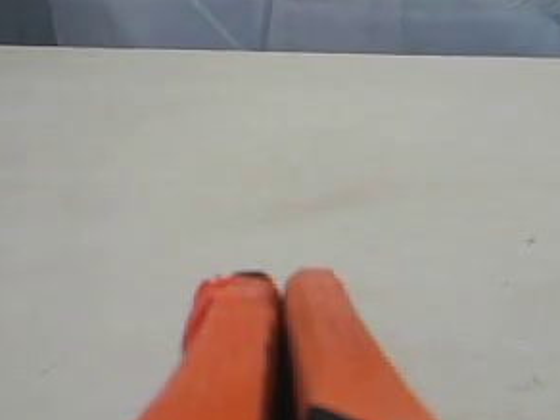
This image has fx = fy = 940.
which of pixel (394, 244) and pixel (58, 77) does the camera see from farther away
pixel (58, 77)
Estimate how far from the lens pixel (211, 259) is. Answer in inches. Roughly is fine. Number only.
19
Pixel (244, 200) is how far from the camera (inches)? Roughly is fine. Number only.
20
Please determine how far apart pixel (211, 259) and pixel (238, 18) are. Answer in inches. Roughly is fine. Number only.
14
